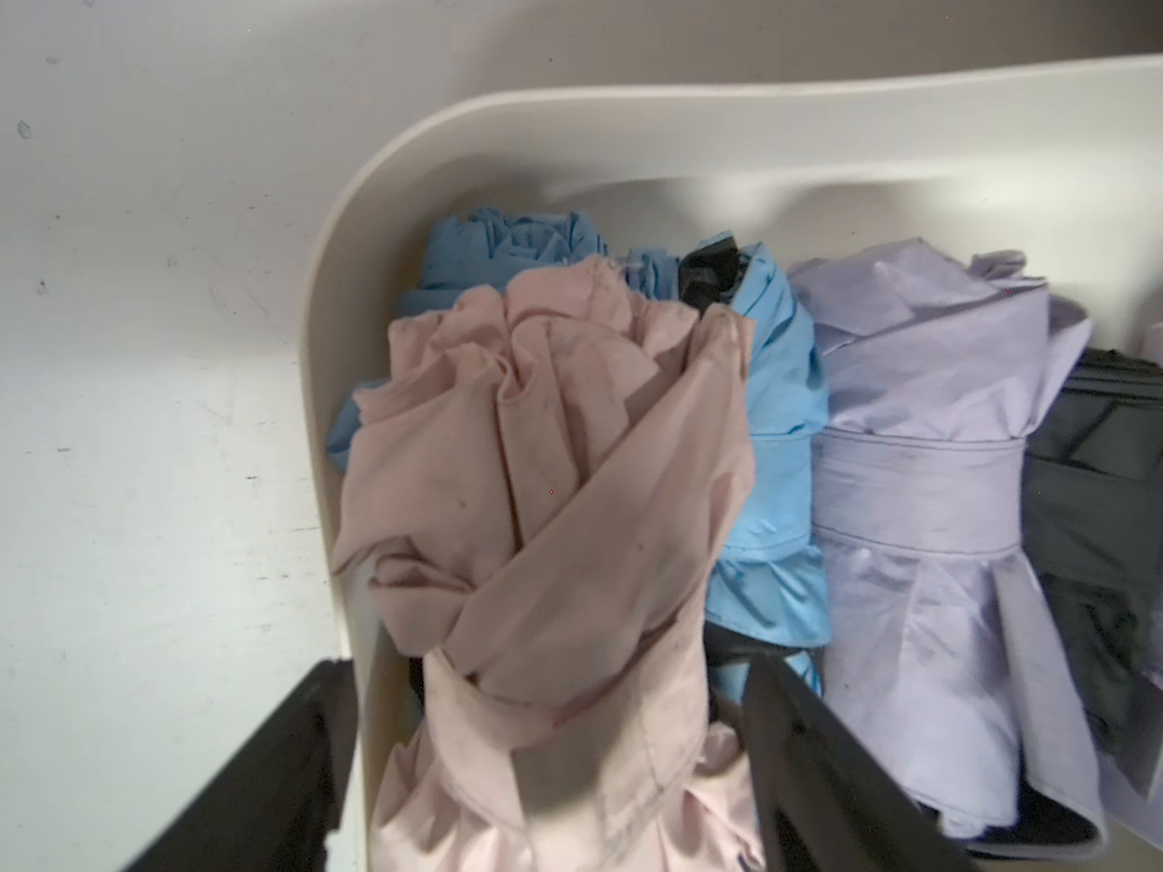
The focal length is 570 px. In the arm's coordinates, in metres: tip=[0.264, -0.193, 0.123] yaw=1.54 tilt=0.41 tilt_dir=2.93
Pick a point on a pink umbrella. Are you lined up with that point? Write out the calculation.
Pink umbrella: at (541, 495)
Where the gripper would land: (551, 675)
Offset right in the image ≈ -0.001 m
Offset up in the image ≈ 0.027 m
Image right, in the arm's axes = (cos(yaw), sin(yaw)) = (cos(1.54), sin(1.54)) = (0.031, 1.000)
Image up, in the arm's axes = (-sin(yaw), cos(yaw)) = (-1.000, 0.031)
Move = offset right · image right + offset up · image up = -0.001 · (0.031, 1.000) + 0.027 · (-1.000, 0.031) = (-0.027, 0.000) m
Goal = tip + move = (0.264, -0.193) + (-0.027, 0.000) = (0.237, -0.193) m
Distance to move = √((-0.027)² + 0.000²) = 0.027 m
Lined up (within 0.02 m)? 0.027 ≥ 0.02, so no
